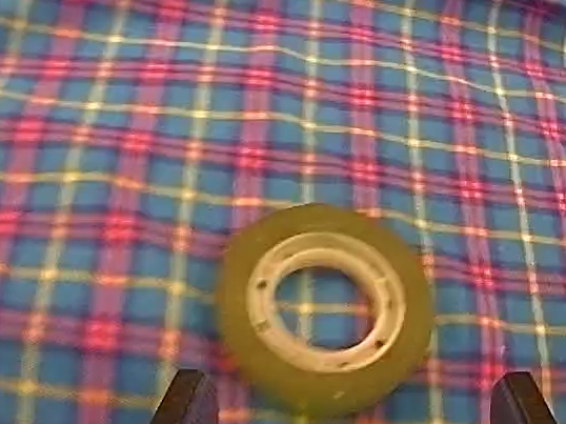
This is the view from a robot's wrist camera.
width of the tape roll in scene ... 1.9 inches
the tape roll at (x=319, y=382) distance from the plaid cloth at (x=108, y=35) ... 4.7 inches
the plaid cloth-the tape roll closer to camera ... The tape roll
